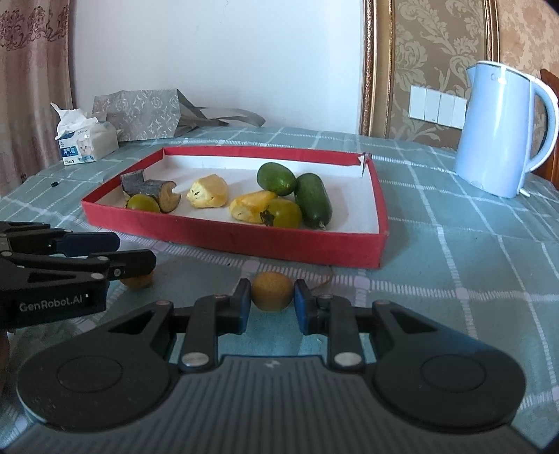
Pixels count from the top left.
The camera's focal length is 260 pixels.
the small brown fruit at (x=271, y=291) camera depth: 5.3 inches
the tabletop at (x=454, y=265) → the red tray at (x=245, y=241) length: 7.6 inches
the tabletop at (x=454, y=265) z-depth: 7.8 inches
